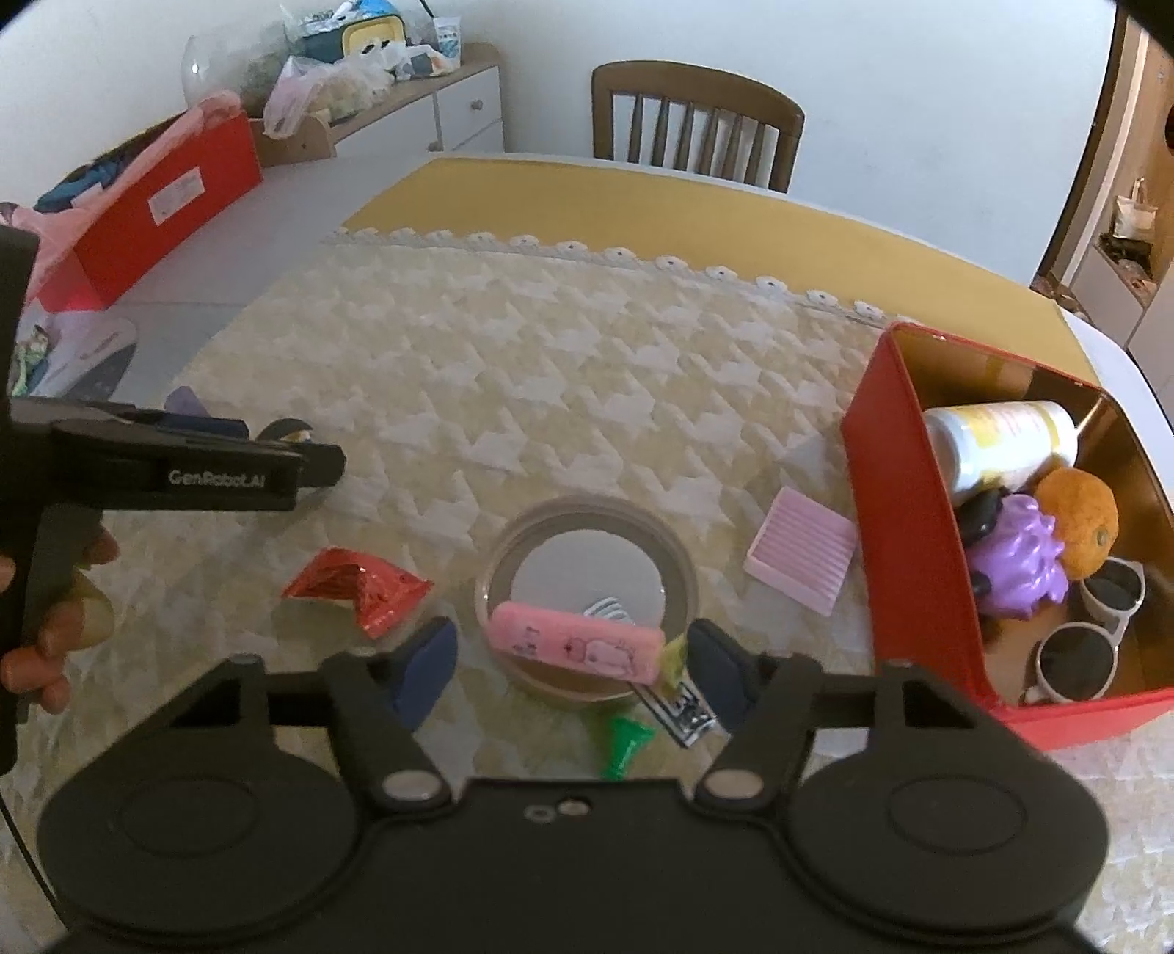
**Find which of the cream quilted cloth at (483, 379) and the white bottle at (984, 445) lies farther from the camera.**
the cream quilted cloth

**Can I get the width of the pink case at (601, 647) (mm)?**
16 millimeters

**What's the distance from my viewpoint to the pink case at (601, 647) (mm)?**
150 millimeters

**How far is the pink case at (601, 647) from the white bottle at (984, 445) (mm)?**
182 millimeters

